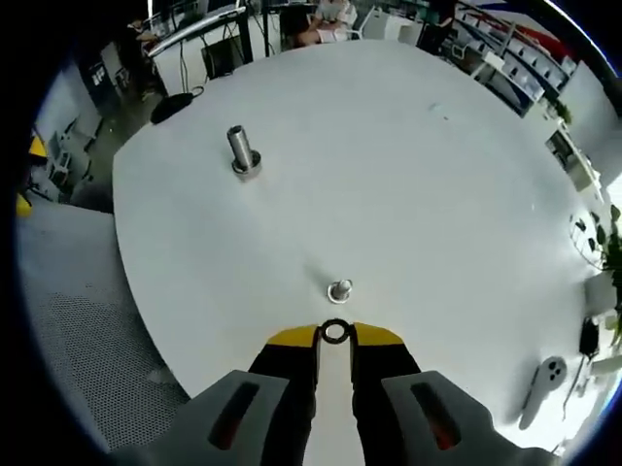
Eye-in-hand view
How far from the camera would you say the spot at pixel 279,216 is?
21.2 centimetres
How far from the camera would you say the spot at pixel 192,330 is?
15.9 centimetres
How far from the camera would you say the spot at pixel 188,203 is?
21.3 centimetres
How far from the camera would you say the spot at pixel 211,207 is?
21.2 centimetres
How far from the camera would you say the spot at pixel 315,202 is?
22.0 centimetres
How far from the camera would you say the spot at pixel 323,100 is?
30.1 centimetres
